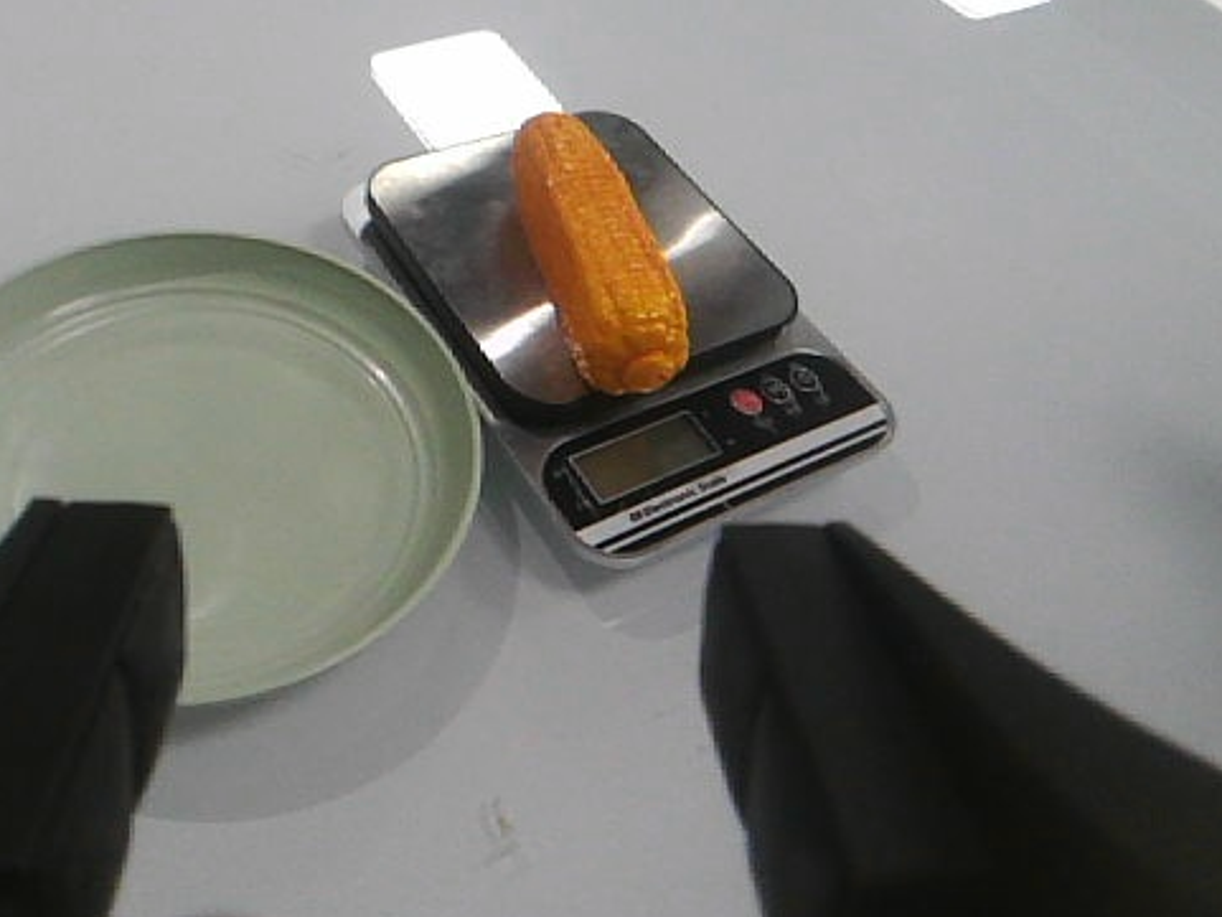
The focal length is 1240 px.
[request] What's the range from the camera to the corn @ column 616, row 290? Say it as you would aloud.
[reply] Four hundred twenty-five millimetres.
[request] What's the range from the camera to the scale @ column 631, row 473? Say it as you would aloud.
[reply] Four hundred thirty-seven millimetres.
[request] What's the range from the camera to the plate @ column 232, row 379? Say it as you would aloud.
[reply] Four hundred sixty-five millimetres.
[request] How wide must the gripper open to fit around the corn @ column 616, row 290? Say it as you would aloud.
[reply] Forty-two millimetres.
